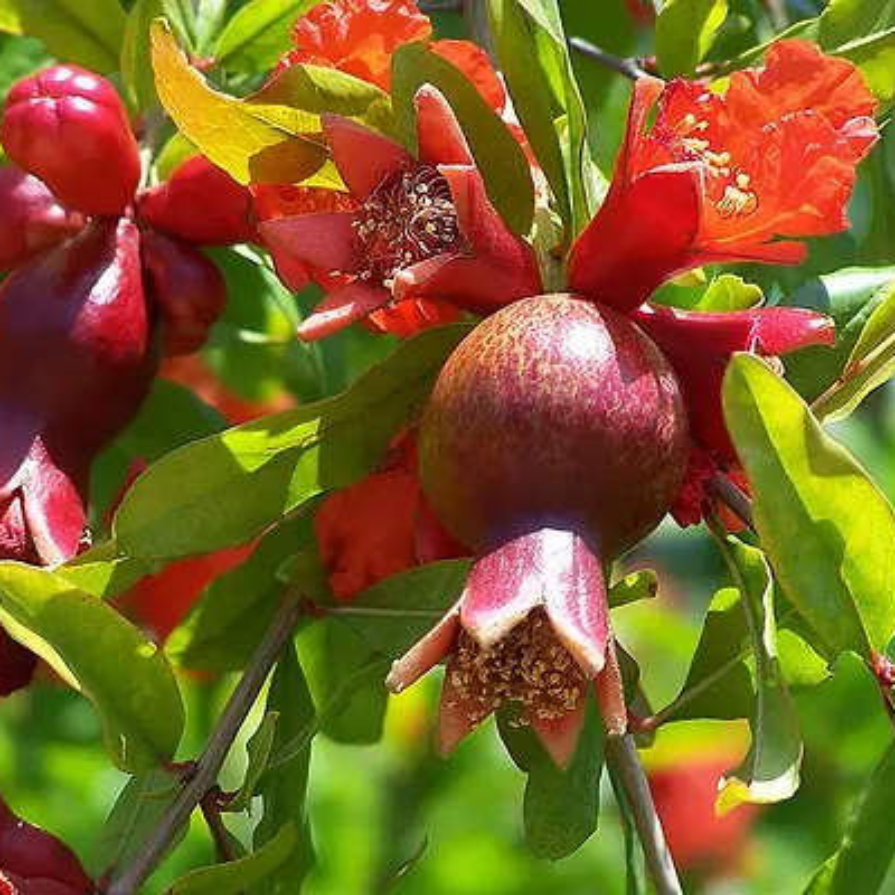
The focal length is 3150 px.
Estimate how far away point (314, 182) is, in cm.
43.2
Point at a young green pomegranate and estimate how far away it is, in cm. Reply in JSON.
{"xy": [544, 506], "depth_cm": 39.4}
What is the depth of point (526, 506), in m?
0.394
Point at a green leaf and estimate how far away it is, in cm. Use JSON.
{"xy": [276, 459], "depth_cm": 42.6}
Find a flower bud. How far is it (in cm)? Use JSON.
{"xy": [72, 139], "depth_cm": 45.5}
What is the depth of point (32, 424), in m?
0.454
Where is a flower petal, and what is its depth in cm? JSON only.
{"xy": [318, 240], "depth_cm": 42.3}
